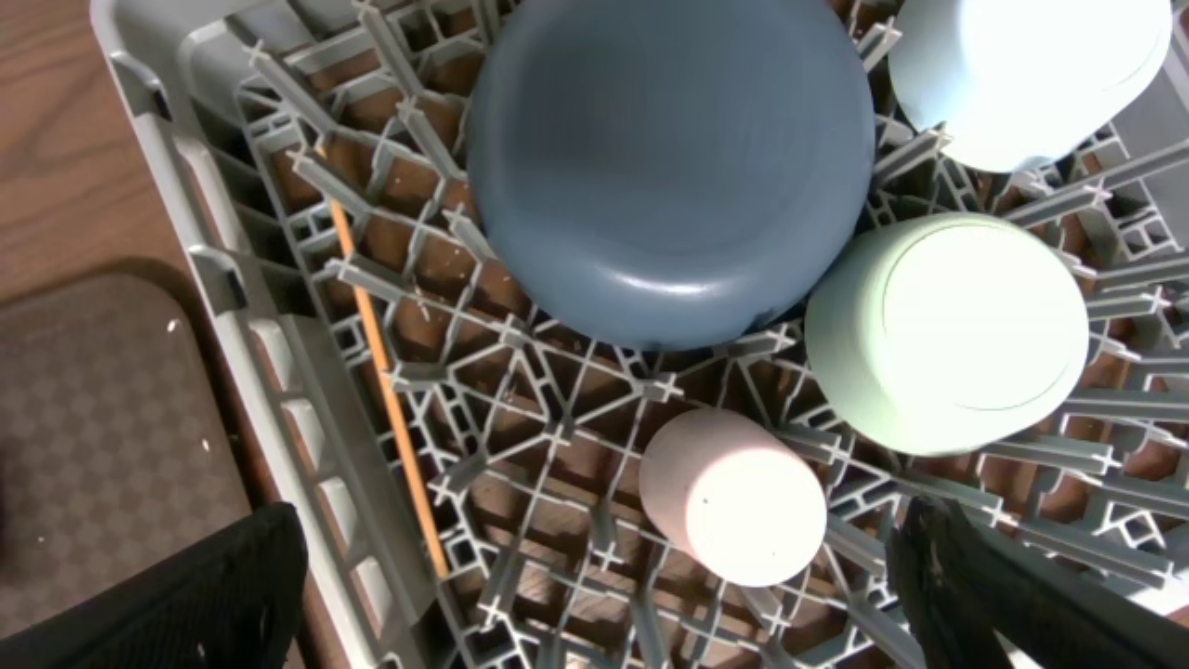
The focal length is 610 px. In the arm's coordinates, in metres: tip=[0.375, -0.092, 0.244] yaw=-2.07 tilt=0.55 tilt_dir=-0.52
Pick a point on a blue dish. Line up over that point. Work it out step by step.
Blue dish: at (671, 155)
Going straight down, the gripper lands at: (586, 445)
Gap right in the image: about 0.035 m
Gap up in the image: about 0.127 m
Image right, in the arm's axes = (cos(yaw), sin(yaw)) = (cos(-2.07), sin(-2.07)) = (-0.479, -0.878)
Image up, in the arm's axes = (-sin(yaw), cos(yaw)) = (0.878, -0.479)
Move = gap right * image right + gap up * image up = 0.035 * (-0.479, -0.878) + 0.127 * (0.878, -0.479) = (0.095, -0.092) m
Goal = tip + move = (0.375, -0.092) + (0.095, -0.092) = (0.470, -0.184) m
Distance to move = sqrt(0.095^2 + (-0.092)^2) = 0.132 m
Lined up before moving (within 0.02 m)? 0.132 >= 0.02, so no
